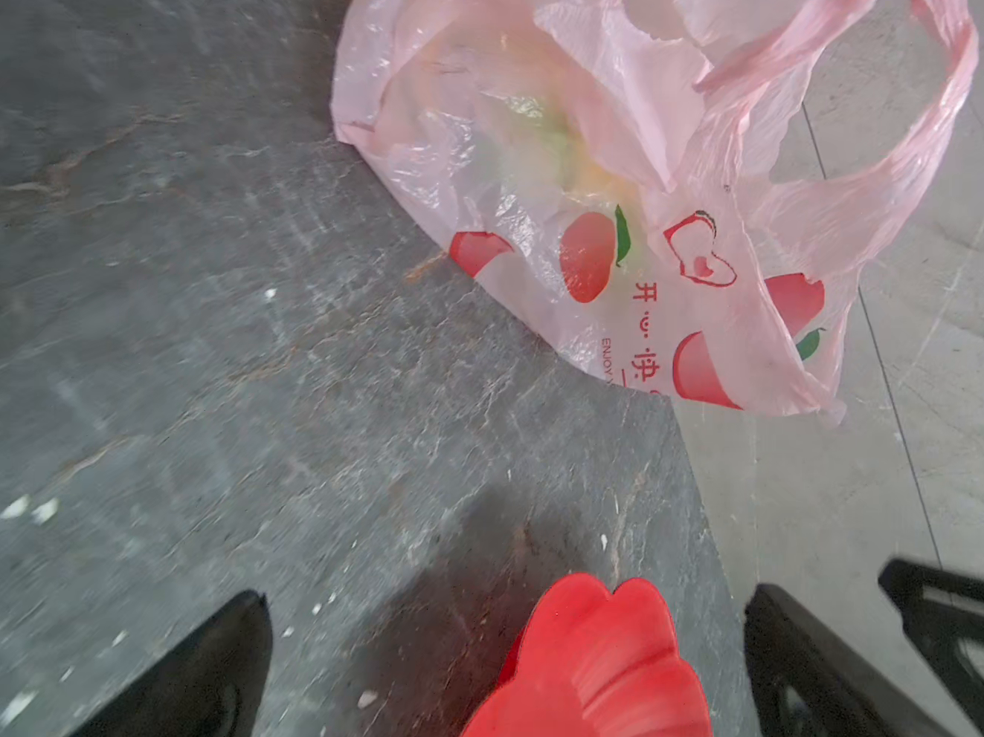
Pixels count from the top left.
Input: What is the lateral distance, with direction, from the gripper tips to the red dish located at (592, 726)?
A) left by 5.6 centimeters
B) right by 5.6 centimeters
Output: B
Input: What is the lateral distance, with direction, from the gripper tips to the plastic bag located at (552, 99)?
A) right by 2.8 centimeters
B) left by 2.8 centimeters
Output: A
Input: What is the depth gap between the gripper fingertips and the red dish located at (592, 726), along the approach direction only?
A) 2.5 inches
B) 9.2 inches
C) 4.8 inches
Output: C
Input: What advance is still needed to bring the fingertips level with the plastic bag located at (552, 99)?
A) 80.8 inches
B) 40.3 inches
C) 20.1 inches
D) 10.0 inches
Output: D
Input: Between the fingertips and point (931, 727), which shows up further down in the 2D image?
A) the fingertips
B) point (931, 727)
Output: B
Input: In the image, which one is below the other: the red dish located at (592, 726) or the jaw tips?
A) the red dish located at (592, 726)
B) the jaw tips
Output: A
